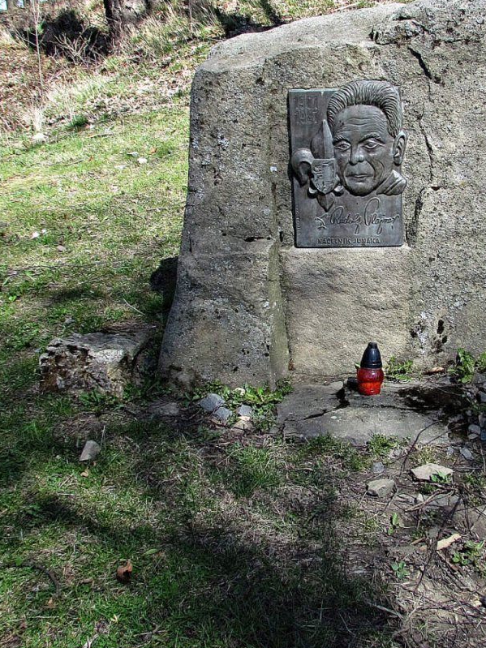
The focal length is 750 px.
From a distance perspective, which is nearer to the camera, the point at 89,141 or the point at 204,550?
the point at 204,550

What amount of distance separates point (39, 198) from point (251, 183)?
3.47 metres

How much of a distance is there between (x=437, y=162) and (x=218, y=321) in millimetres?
1243

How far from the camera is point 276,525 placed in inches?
108

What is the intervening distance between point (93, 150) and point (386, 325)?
504 centimetres

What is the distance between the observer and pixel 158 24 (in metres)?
11.1

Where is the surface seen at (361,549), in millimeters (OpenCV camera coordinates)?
(407, 762, 2585)

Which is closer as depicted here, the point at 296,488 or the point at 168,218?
the point at 296,488

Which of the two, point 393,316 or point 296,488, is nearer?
point 296,488

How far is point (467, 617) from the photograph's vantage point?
2289 millimetres

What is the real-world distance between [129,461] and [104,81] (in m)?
8.42

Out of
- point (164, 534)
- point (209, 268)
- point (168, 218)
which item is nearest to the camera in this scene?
point (164, 534)

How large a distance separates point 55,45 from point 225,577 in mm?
12653

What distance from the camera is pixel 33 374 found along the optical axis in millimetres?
3844

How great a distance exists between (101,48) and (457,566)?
11.3 meters

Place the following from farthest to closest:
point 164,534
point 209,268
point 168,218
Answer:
point 168,218 > point 209,268 > point 164,534

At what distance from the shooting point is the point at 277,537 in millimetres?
2675

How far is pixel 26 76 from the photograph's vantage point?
1322 cm

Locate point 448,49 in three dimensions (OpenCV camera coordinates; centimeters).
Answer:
(87, -117, 305)

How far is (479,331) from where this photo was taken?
3.46 m

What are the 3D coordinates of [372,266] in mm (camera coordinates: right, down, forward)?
(602, -269, 3450)

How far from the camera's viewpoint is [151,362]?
12.5 feet

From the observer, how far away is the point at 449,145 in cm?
319
